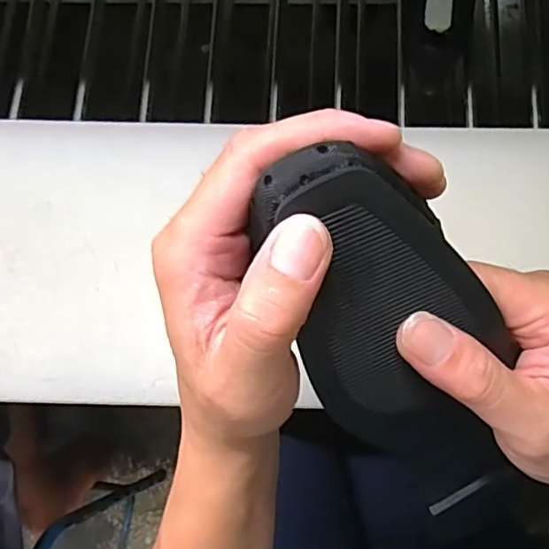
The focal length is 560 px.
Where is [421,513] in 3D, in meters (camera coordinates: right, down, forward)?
(0.158, 0.255, 0.572)

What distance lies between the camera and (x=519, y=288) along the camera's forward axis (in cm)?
21.7

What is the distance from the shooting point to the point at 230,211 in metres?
0.20

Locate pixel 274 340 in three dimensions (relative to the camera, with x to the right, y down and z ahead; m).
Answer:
(0.001, 0.021, 0.175)

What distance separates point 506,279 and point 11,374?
1.297ft

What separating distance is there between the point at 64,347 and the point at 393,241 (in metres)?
0.35

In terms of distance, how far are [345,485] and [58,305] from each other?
308mm

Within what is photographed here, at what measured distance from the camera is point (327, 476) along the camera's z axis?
0.54 m

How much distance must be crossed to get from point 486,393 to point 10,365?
1.288 ft

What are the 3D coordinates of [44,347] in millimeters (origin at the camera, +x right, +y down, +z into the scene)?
(-178, 59, 475)

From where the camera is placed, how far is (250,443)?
25.0 centimetres

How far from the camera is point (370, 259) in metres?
0.20

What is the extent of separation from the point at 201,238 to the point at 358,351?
0.239 feet

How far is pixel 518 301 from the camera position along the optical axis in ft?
0.71

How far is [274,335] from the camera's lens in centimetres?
17.2

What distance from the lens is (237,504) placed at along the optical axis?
0.26 metres

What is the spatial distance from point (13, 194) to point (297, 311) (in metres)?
0.42

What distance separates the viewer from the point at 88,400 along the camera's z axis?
469 mm
